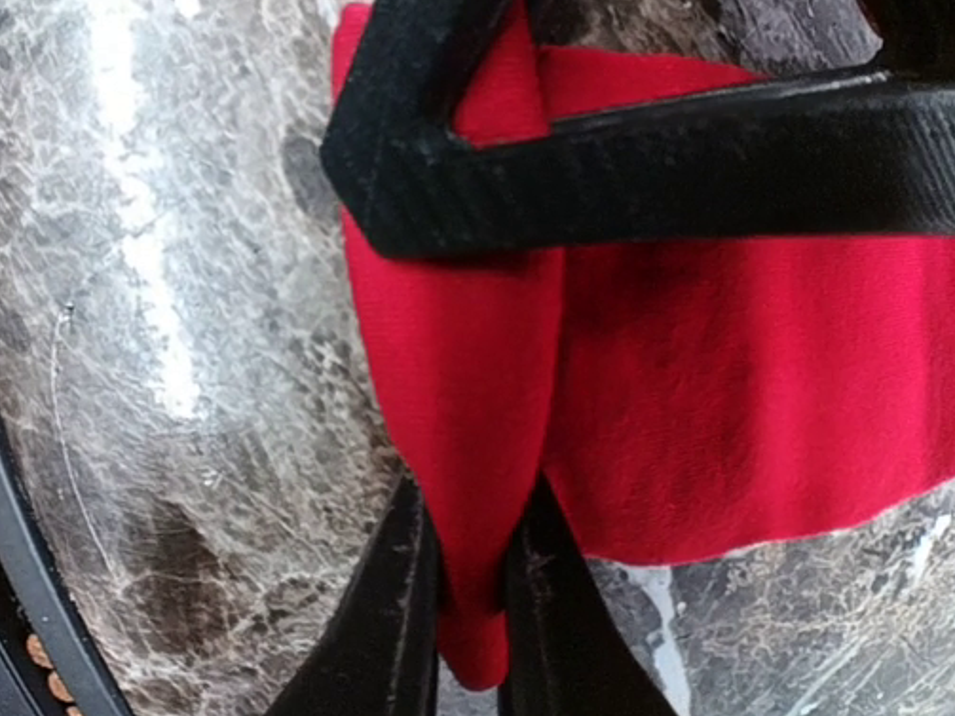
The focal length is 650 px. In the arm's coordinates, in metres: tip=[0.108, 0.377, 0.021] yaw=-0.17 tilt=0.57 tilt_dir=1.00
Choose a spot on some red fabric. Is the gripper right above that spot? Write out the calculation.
Red fabric: pixel (712, 397)
Where the gripper would land: (472, 507)
Gap right in the picture ≈ 0.037 m
Gap up in the picture ≈ 0.011 m
Picture right, in the arm's axes = (cos(yaw), sin(yaw)) = (cos(-0.17), sin(-0.17)) = (0.986, -0.169)
Picture up, in the arm's axes = (-sin(yaw), cos(yaw)) = (0.169, 0.986)
Move = gap right × picture right + gap up × picture up = 0.037 × (0.986, -0.169) + 0.011 × (0.169, 0.986) = (0.038, 0.005) m
New position = tip + move = (0.108, 0.377) + (0.038, 0.005) = (0.146, 0.382) m
Length of the move = √(0.038² + 0.005²) = 0.038 m
Lined up (within 0.02 m)? 0.038 ≥ 0.02, so no
